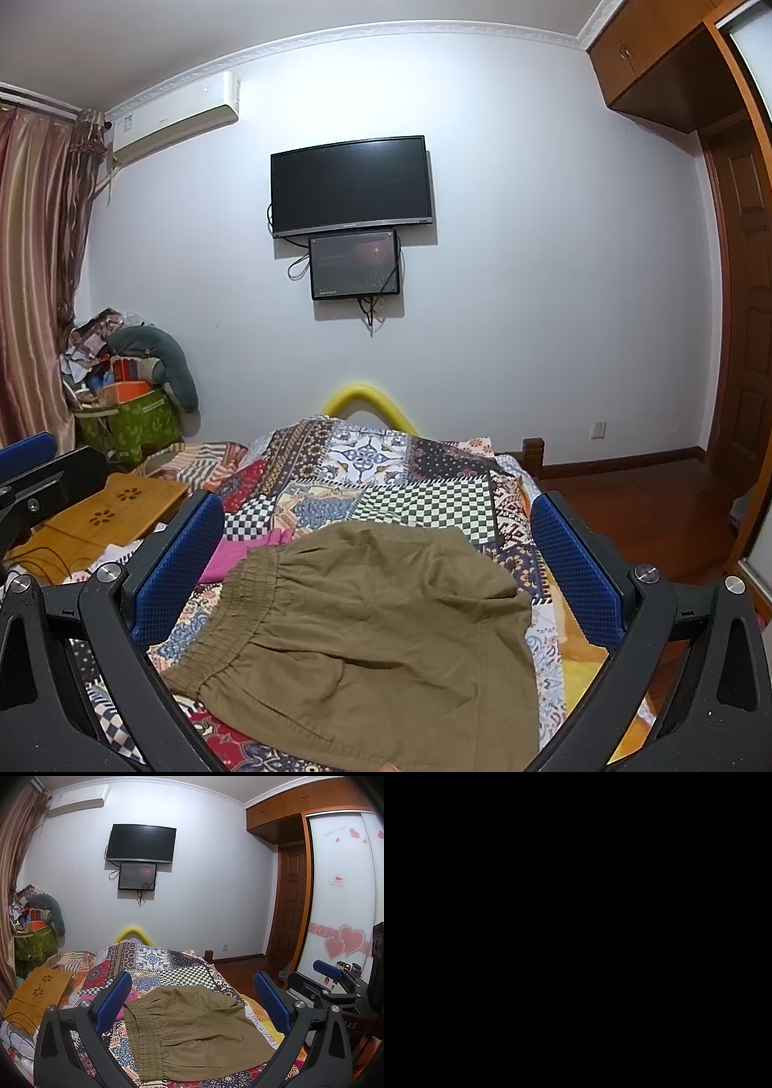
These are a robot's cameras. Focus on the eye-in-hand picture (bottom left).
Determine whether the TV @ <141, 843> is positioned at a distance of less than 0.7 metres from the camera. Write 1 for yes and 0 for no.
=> 0
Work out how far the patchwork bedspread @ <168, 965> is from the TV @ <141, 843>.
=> 1.29 metres
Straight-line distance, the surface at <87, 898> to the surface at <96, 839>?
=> 0.68 metres
